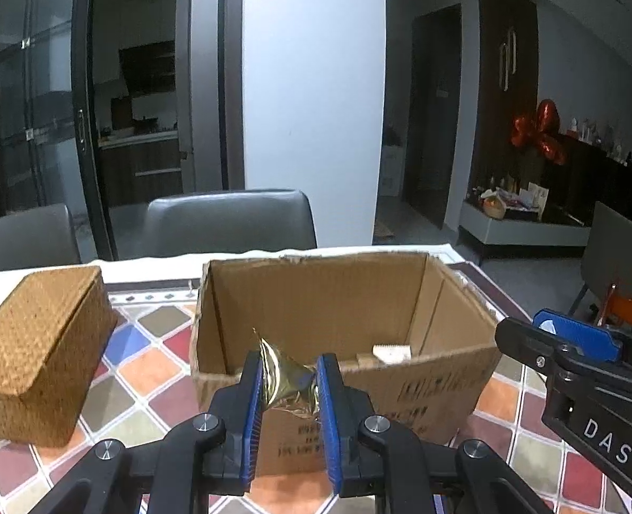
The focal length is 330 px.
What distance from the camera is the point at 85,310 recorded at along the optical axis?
0.330 m

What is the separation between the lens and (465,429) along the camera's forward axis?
0.969ft

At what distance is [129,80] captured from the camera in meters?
2.671

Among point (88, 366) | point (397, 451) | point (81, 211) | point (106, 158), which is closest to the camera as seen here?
point (397, 451)

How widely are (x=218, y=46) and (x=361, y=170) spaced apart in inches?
31.90

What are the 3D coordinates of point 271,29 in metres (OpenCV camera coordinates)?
(-0.153, -0.897, 1.047)

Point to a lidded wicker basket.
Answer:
(28,351)

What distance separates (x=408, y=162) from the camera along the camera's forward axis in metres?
3.379

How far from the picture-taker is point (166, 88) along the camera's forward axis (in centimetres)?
284.7

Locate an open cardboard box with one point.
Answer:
(347, 321)

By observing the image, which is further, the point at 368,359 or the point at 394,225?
the point at 394,225

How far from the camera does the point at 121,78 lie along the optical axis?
264.0 cm

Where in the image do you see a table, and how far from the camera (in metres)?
(45, 471), 0.191 metres

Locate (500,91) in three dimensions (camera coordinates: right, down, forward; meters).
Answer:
(1.432, -1.281, 1.983)

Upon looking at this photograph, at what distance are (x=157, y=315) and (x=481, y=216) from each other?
2.275 meters

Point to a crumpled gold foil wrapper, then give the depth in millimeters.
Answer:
(287,383), 109 millimeters

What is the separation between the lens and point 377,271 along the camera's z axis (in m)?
0.328

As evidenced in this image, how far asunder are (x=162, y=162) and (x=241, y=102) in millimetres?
2182

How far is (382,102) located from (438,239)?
5.361 ft

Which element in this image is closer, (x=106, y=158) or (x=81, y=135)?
(x=81, y=135)

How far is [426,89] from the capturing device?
2842mm
